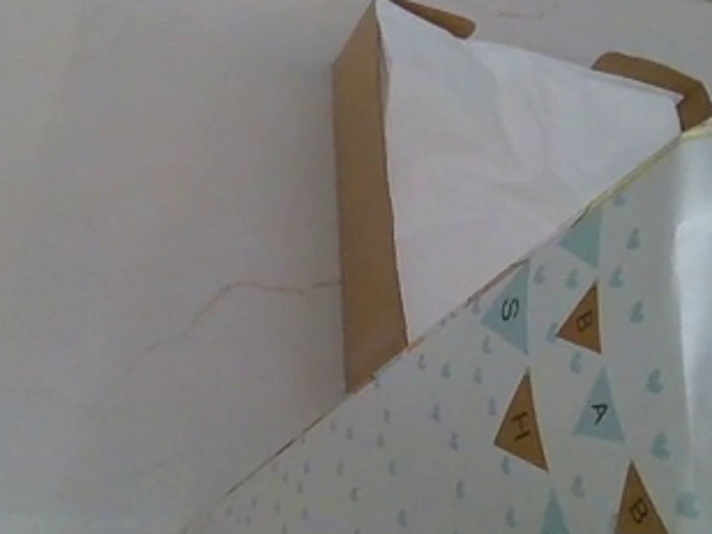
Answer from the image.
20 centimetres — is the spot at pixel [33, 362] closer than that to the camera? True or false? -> false
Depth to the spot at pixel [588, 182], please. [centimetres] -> Looks like 48.1 centimetres.
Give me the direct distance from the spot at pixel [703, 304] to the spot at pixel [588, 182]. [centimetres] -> Around 35.6 centimetres.
